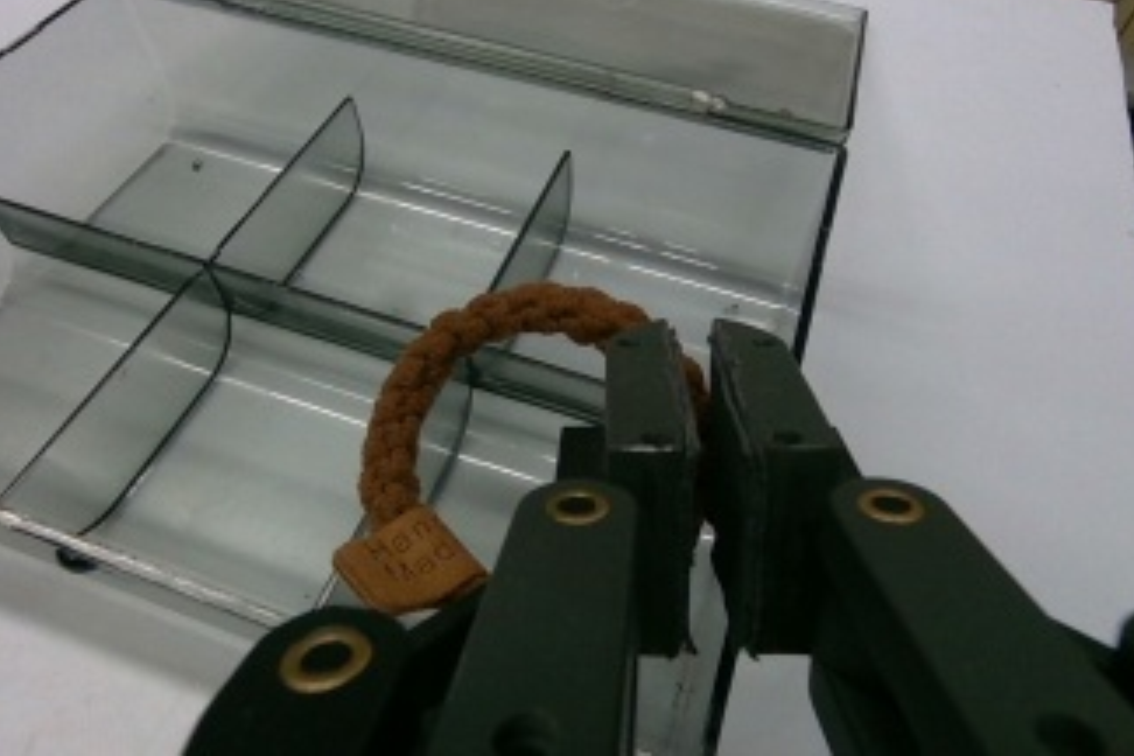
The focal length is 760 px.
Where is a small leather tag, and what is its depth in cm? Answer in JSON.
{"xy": [407, 568], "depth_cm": 8.0}
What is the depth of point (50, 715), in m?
0.129
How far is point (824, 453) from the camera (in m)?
0.074
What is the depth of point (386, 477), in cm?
8.7
